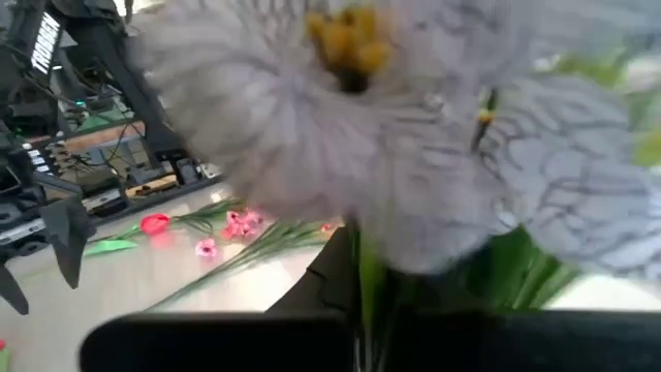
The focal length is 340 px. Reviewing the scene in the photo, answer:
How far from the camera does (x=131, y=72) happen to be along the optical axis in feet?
1.912

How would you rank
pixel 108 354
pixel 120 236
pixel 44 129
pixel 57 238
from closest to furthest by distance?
pixel 108 354 → pixel 57 238 → pixel 44 129 → pixel 120 236

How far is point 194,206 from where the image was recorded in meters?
0.692

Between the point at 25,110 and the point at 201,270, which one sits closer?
the point at 25,110

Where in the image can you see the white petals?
[340, 114]

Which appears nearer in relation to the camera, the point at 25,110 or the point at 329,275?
the point at 329,275

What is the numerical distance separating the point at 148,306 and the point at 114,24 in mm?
437

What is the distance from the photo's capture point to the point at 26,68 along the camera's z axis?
38.9 centimetres

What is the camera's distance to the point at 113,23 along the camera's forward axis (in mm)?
526

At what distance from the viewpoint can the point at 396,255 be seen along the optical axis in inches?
2.63

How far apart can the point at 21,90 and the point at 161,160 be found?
32.7 cm

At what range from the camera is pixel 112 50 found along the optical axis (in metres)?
0.541

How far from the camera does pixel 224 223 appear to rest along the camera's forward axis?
1.975 ft

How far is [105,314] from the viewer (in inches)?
17.44

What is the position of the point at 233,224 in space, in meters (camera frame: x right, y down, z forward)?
(-0.165, 0.069, 0.581)

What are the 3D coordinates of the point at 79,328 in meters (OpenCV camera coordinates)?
(-0.322, 0.185, 0.429)

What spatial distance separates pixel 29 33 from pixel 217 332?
0.555m

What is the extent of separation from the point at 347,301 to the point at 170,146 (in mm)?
710
